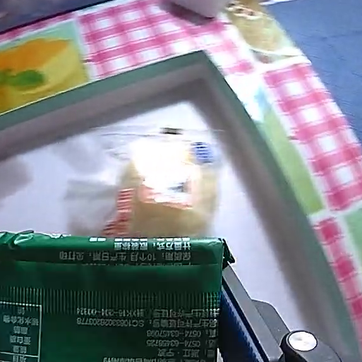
Q: The surface at [297, 293] from the flat dark-green foil snack packet at [106, 303], distance?
A) 25.4 cm
B) 15.8 cm
A: B) 15.8 cm
Q: From this vantage point, how far off is the flat dark-green foil snack packet at [106, 303]?
A) 9.8 cm
B) 5.9 cm
C) 16.1 cm
A: A) 9.8 cm
Q: Can you measure the surface at [89, 342] to the surface at [182, 299]?
A) 2.7 cm
B) 1.1 cm
C) 1.7 cm
D) 0.7 cm
A: A) 2.7 cm
Q: Which one is deeper in the image, the surface at [182, 299] or the surface at [297, 293]?
A) the surface at [182, 299]
B) the surface at [297, 293]
A: B) the surface at [297, 293]
Q: Depth reading at the surface at [62, 193]?
A) 35.5 cm
B) 17.4 cm
C) 50.8 cm
D) 24.8 cm
A: D) 24.8 cm
Q: Is it the surface at [89, 342] or the surface at [38, 156] that's farther from the camera?
A) the surface at [89, 342]
B) the surface at [38, 156]
A: B) the surface at [38, 156]
